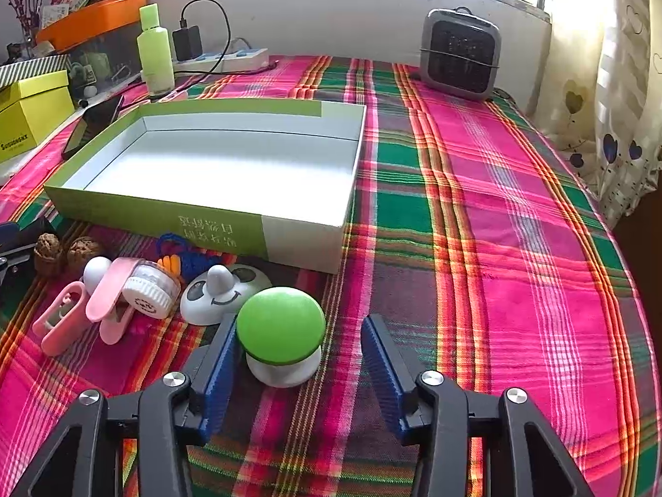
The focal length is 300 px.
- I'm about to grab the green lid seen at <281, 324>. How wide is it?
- 3.3 cm
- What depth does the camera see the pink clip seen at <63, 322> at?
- 12.1 cm
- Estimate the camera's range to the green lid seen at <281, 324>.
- 10.8 cm
